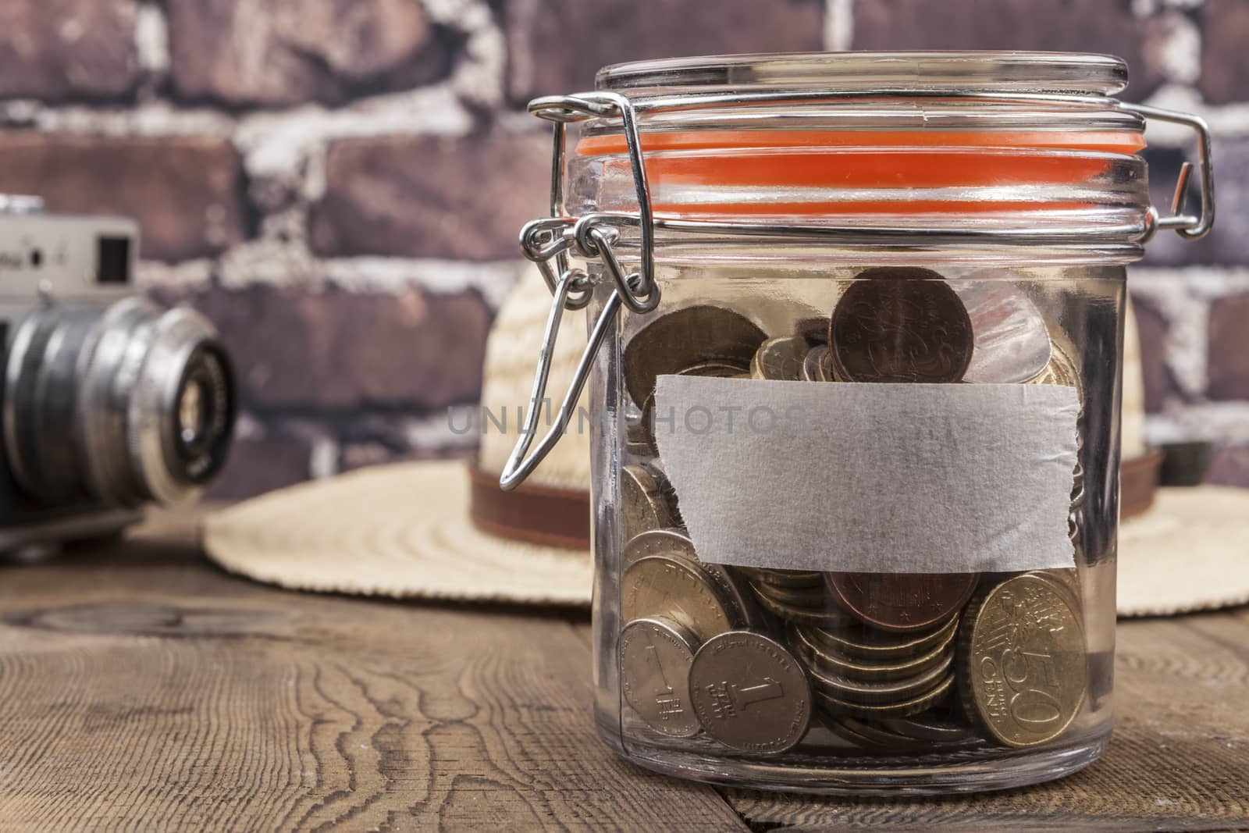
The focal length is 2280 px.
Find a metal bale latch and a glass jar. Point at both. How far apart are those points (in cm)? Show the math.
Metal bale latch: pixel (643, 283), depth ≈ 32.1 cm
Glass jar: pixel (851, 407), depth ≈ 31.1 cm
Gap in the image plane ≈ 3.3 cm
Depth gap = 32.1 - 31.1 = 1.0 cm
Total distance = √(gap in the image plane² + depth gap²) = √(3.3² + 1.0²) = 3.4 cm
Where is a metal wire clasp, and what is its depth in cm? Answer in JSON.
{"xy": [578, 280], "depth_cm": 34.5}
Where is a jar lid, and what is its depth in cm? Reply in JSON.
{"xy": [876, 137], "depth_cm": 31.5}
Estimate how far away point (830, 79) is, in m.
0.32
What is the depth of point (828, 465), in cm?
31.3
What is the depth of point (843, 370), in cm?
31.4
